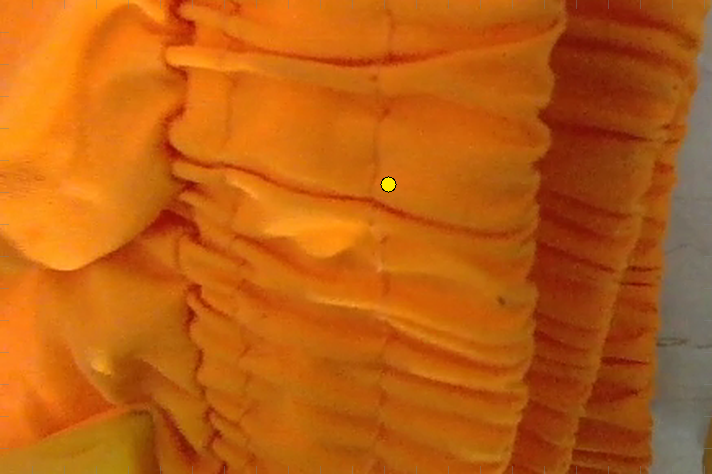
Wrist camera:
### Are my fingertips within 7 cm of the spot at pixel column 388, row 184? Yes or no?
yes

